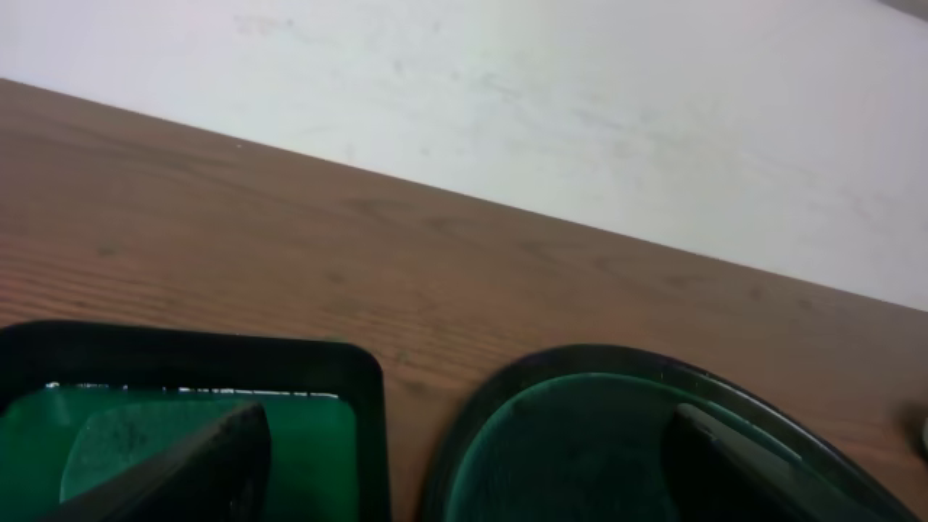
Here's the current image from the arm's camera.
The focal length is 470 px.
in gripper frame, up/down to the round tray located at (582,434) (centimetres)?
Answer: Looks like 17.6 cm down.
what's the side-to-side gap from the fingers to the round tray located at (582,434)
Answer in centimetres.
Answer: Approximately 8.0 cm right.
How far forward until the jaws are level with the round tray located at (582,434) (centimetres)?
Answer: I'd say 16.7 cm.
